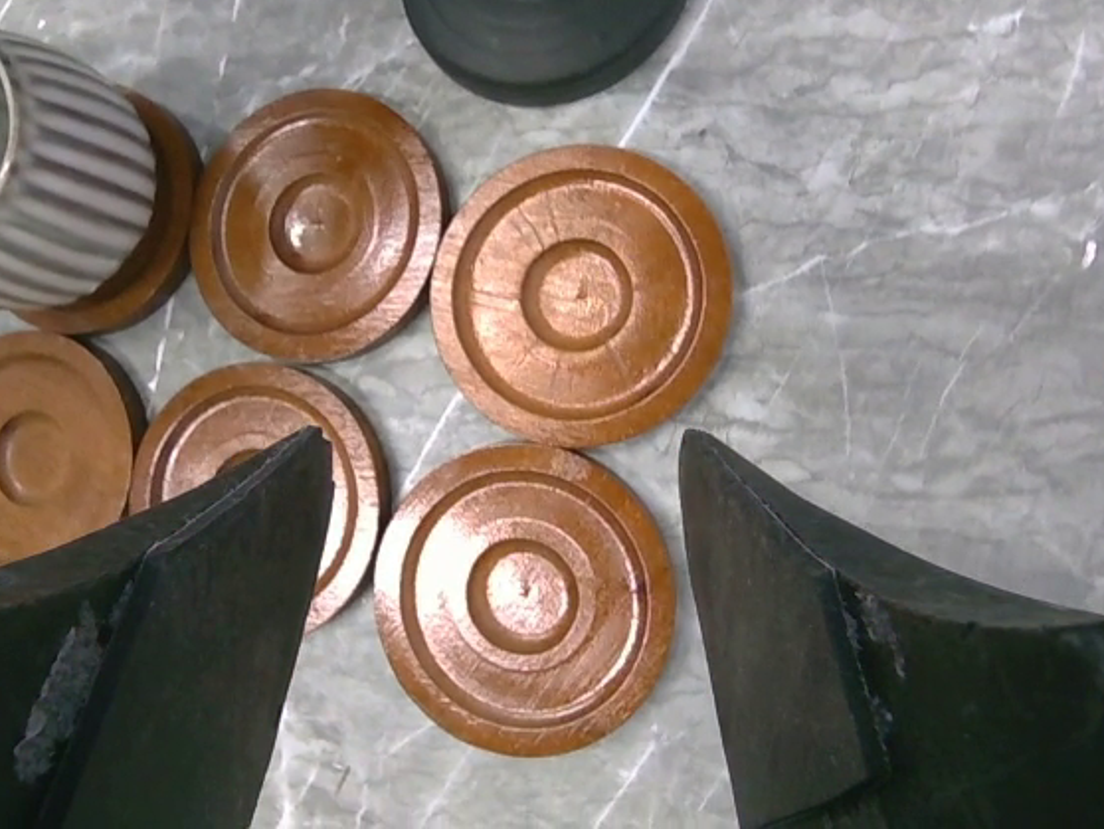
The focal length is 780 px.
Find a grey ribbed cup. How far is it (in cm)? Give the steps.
Location: (16, 155)
Opposite edges: (18, 36), (18, 307)
Size in the image = 307 − 36 = 271 px
Real size ≈ 9.5 cm
Depth = focal length × real size / size in the image = 780 × 9.5 / 271 = 27.3 cm
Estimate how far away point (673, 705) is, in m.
0.270
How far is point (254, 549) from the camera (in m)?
0.108
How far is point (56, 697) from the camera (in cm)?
6.5
